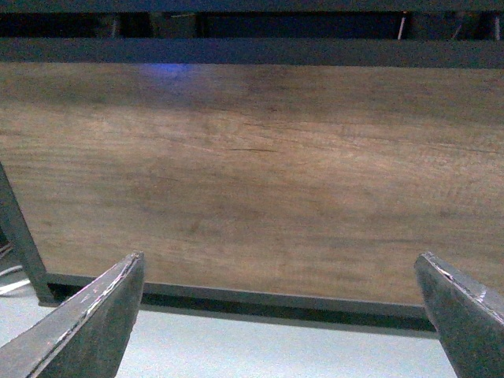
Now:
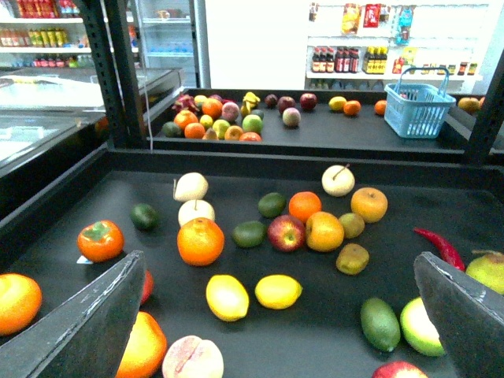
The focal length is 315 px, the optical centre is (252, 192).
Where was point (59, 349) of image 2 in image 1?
on the gripper
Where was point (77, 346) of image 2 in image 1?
on the gripper
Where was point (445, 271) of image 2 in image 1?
on the gripper
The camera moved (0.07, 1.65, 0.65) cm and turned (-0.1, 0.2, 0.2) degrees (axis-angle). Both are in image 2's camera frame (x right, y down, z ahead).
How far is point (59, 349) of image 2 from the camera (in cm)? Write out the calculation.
Match in image 1: it moves with the camera, so can't triangulate
Estimated depth ≈ 6.2 cm
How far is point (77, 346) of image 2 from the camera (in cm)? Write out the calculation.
Match in image 1: it moves with the camera, so can't triangulate
Estimated depth ≈ 6.8 cm
